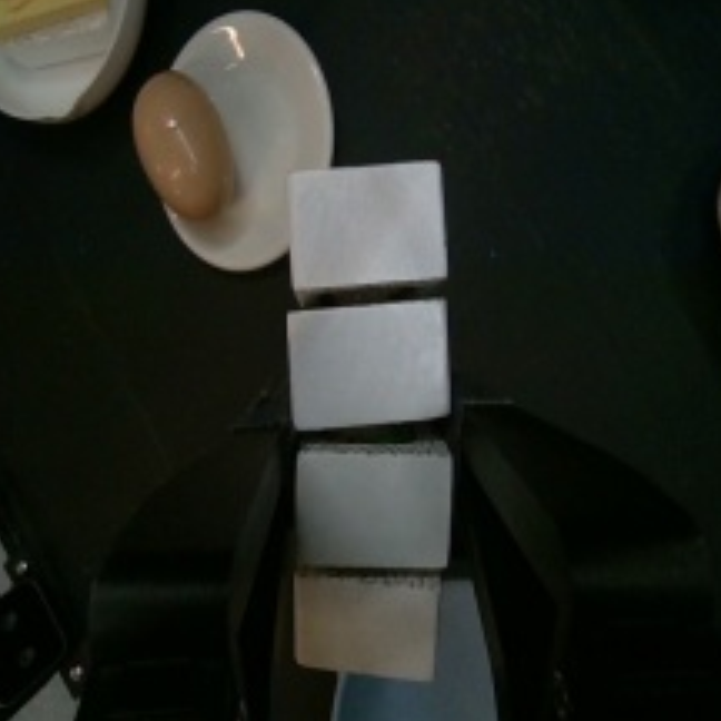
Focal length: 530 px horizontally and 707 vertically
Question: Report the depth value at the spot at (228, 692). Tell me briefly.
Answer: Approximately 70 mm.

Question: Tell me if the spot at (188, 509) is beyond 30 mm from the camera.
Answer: Yes

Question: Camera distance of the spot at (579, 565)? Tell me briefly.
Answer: 73 mm from the camera.

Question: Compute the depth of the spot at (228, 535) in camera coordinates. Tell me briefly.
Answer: Roughly 78 mm.

